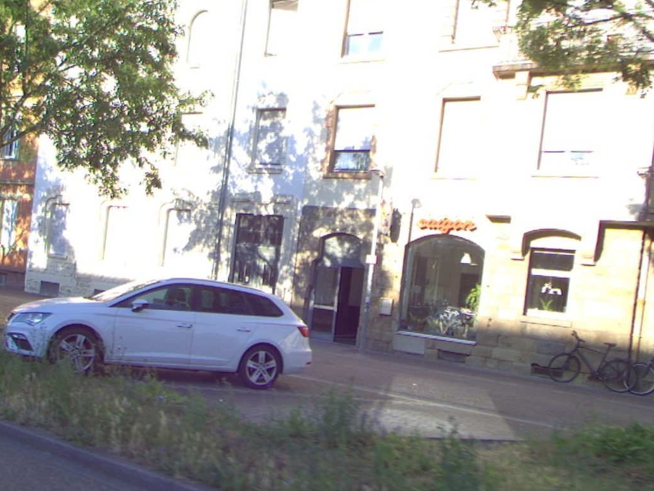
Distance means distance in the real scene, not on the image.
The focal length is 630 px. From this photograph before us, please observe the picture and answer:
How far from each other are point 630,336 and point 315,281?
8.20 metres

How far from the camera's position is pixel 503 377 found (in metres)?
14.9

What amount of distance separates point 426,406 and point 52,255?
723 inches

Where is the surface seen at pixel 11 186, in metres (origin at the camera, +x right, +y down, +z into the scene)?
(-13.03, -2.37, 24.73)

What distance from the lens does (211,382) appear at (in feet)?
29.1

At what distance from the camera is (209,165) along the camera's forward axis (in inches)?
808

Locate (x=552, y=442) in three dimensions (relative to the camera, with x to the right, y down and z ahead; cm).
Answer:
(257, 219, 742)

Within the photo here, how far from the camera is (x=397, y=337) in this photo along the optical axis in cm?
1713

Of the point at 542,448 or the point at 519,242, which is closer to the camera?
the point at 542,448

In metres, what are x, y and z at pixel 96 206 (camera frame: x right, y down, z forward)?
(-8.52, -1.40, 22.37)

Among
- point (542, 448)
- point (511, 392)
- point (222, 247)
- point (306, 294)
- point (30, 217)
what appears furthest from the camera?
point (30, 217)

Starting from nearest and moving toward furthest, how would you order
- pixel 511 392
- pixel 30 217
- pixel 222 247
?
1. pixel 511 392
2. pixel 222 247
3. pixel 30 217

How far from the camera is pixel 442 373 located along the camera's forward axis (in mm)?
14218

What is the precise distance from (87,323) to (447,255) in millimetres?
16711

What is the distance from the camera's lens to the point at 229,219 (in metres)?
20.0

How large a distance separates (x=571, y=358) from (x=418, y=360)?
3.50 meters

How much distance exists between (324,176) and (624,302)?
27.4 ft

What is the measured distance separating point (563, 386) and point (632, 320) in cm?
214

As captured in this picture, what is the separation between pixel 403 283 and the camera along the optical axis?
17.4 metres

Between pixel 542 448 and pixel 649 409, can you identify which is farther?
pixel 649 409

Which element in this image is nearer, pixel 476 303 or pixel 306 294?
pixel 476 303

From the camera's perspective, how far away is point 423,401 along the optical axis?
10636mm

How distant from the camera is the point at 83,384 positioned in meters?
6.88
